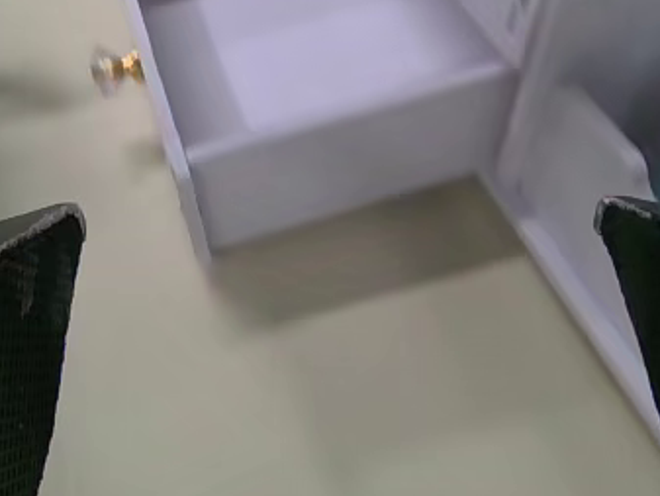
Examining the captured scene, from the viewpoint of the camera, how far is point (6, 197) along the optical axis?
28.4cm

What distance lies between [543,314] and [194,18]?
0.609ft

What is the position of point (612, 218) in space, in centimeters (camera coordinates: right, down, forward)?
(3.7, -0.4, 10.5)

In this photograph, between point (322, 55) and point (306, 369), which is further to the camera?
point (322, 55)

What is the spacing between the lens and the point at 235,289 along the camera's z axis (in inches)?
10.53

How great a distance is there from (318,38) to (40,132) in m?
0.121

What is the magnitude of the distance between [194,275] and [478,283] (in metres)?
0.098

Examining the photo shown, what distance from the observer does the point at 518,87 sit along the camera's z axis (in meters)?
0.250

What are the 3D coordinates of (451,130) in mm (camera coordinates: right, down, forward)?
(41, -40, 259)

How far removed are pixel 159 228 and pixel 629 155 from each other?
0.159m

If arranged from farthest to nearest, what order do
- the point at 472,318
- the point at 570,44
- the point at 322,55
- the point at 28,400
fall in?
the point at 322,55 > the point at 472,318 > the point at 570,44 > the point at 28,400

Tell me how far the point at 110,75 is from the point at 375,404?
5.90 inches

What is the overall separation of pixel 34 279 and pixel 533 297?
21.1cm

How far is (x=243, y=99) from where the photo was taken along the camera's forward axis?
299 mm

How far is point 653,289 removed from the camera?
0.095 meters

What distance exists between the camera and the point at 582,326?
0.836 feet

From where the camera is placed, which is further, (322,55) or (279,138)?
(322,55)

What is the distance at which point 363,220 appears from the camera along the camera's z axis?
28.4 centimetres

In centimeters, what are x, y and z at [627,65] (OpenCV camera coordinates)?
(9.1, -5.6, 23.7)

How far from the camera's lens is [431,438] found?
0.241 m

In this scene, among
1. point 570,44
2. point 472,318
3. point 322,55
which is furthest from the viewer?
point 322,55

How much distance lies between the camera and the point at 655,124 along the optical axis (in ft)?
0.845

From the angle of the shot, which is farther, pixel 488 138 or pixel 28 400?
pixel 488 138
